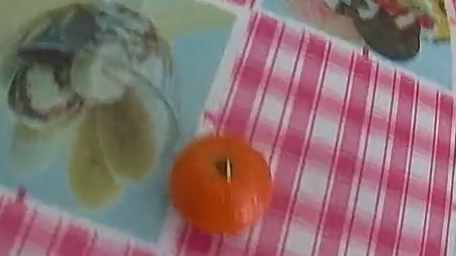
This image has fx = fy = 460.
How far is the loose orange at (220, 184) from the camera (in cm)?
16.2
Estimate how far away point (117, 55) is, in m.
0.193
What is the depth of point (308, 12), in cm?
22.4
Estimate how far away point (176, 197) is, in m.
0.158
